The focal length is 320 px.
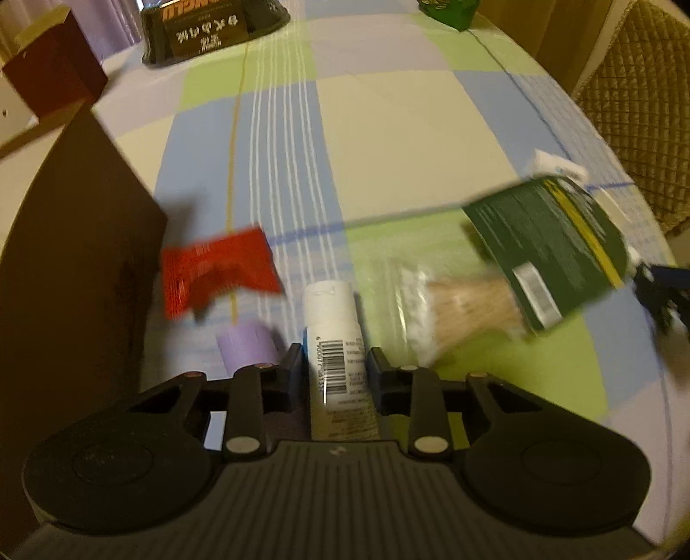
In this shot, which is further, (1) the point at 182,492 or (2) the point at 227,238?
(2) the point at 227,238

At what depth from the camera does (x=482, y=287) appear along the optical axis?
162 millimetres

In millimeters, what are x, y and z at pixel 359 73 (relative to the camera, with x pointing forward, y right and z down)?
(273, 22, -198)

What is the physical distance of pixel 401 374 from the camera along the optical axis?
0.108m

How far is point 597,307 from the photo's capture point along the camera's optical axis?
0.170 meters

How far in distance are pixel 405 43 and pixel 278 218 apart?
27.8cm

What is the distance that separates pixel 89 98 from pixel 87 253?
1.135ft

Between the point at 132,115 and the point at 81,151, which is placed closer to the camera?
the point at 81,151

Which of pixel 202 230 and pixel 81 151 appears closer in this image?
pixel 81 151

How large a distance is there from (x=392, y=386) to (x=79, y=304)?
14.8 centimetres

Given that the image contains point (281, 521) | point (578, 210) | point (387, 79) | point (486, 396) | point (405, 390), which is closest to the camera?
point (281, 521)

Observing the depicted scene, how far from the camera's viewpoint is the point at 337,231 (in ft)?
0.658

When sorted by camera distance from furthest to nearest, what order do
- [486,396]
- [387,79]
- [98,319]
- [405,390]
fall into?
1. [387,79]
2. [98,319]
3. [405,390]
4. [486,396]

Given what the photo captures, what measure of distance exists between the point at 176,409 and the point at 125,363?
4.62 inches

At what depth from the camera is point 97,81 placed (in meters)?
0.291

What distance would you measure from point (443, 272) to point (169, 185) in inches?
8.35

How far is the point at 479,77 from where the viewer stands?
0.892 feet

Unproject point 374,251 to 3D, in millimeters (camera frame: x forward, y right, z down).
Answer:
(194, 22, -13)

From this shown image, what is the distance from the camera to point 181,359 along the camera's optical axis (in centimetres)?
17.0

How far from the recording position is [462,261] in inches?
7.46

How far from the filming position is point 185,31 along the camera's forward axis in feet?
0.914

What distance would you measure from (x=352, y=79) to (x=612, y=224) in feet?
0.840

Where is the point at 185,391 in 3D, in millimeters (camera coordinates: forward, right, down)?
(81, -44, 34)
